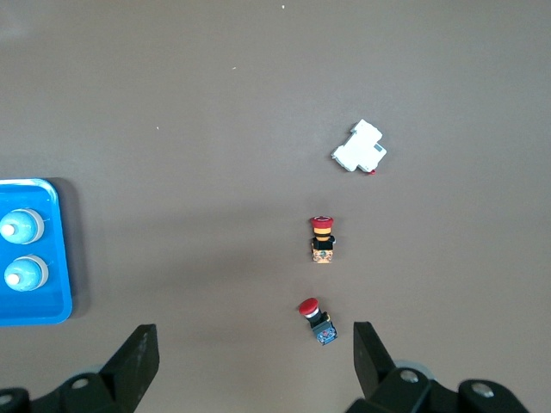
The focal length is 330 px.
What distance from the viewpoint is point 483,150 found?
569mm

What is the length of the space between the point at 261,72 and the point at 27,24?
40.5 cm

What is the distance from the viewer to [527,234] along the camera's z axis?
58.5cm

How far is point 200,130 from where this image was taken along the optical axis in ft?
1.894

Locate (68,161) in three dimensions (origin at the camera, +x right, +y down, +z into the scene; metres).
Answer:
(-0.373, -0.083, 0.589)

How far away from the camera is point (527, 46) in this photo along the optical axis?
546mm

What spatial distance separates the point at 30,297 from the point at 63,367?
0.499 ft

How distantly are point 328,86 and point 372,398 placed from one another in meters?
0.540

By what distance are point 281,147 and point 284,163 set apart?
0.028m

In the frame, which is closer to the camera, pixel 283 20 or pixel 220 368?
pixel 283 20

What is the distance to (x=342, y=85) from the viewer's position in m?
0.562

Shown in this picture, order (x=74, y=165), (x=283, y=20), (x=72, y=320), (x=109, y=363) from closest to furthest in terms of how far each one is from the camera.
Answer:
(x=109, y=363) → (x=283, y=20) → (x=74, y=165) → (x=72, y=320)

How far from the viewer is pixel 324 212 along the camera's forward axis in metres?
0.590

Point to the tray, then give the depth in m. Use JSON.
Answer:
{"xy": [34, 311], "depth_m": 0.615}

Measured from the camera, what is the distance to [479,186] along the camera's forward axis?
0.577m

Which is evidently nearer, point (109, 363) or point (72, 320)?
point (109, 363)

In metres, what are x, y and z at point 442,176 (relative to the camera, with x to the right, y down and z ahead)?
(0.287, -0.054, 0.576)

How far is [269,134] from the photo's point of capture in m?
0.575
